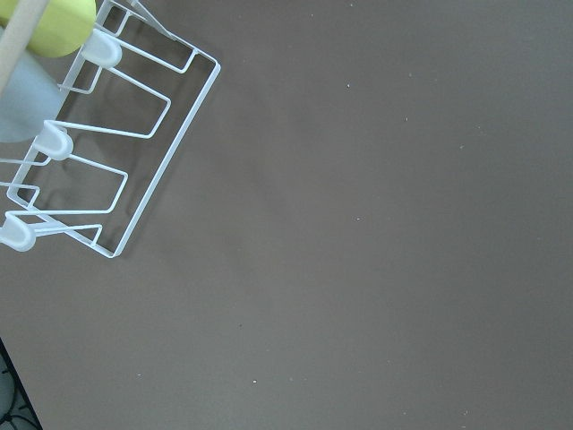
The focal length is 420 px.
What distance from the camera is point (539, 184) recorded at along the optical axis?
15.94 inches

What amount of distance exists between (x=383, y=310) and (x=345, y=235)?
0.284 ft

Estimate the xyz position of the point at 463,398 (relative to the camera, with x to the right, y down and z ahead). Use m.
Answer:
(0.181, 0.185, 0.425)

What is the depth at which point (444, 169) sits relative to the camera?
1.345ft

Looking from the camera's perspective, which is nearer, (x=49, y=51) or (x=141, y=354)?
(x=49, y=51)

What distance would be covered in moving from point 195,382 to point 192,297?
0.300ft

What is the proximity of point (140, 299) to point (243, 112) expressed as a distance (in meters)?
0.224

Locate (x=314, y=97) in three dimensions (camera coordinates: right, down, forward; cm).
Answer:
(2.7, -11.9, 41.3)

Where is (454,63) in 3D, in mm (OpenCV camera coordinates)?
(162, -149, 402)

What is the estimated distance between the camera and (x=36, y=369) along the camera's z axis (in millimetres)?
456

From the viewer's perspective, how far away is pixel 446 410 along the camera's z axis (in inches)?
16.84

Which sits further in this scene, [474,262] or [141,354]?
[141,354]

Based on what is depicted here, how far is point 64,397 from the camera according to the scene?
456 mm

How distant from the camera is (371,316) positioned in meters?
0.426

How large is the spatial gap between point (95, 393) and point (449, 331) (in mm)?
383

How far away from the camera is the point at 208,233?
43.1 centimetres

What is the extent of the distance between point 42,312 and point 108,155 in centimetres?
18.6

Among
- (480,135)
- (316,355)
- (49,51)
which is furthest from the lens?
(316,355)

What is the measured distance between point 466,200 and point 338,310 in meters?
0.168

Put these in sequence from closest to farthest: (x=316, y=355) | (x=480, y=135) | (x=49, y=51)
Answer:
(x=49, y=51) < (x=480, y=135) < (x=316, y=355)

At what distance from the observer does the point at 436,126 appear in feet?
1.336

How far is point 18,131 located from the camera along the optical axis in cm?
32.6

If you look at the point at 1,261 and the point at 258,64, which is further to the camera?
the point at 1,261
